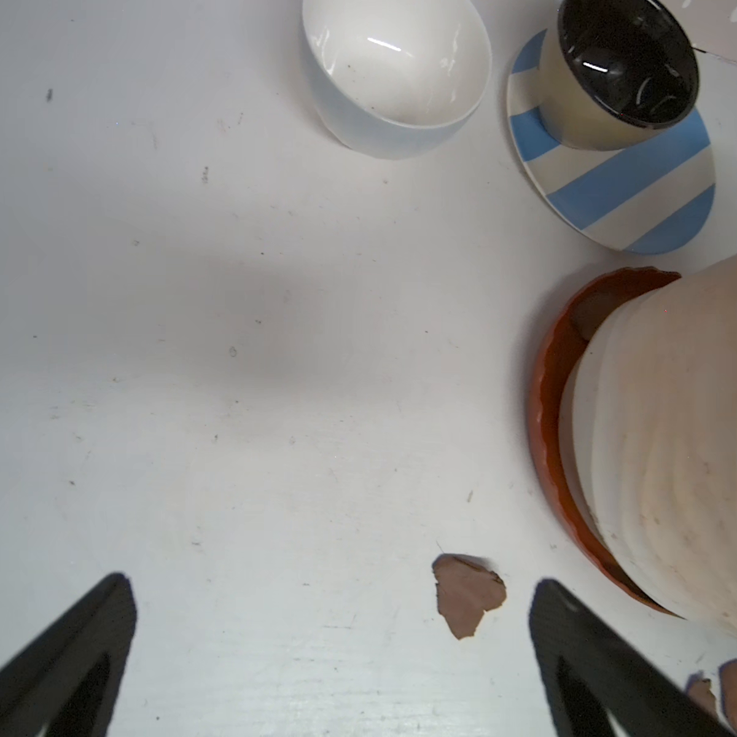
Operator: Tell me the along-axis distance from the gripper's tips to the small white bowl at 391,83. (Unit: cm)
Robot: Around 28.0 centimetres
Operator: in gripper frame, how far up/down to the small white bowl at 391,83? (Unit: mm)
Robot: Up: 119 millimetres
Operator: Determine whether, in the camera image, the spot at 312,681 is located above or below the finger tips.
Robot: Below
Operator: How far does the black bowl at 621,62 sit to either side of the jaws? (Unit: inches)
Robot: Right: 8.5 inches
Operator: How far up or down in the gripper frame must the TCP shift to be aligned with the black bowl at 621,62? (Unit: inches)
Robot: Up: 5.3 inches
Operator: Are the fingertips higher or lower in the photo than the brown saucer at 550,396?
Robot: Lower
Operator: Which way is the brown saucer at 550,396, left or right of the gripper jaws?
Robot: Right
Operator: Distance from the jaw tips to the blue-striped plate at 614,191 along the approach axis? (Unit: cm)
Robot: Around 29.4 centimetres
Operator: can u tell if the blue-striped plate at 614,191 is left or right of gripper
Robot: Right
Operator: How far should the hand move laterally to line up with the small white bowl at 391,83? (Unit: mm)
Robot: Right: 40 millimetres
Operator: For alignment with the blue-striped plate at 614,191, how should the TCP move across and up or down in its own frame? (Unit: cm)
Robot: Right: 22.6 centimetres / up: 5.1 centimetres
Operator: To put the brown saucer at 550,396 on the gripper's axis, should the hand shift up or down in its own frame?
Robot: Down
